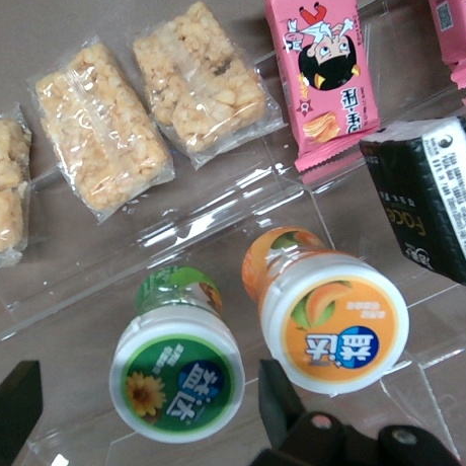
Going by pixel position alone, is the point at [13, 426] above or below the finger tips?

below

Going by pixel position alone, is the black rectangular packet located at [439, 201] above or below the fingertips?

above

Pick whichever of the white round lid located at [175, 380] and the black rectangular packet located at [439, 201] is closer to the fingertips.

the white round lid

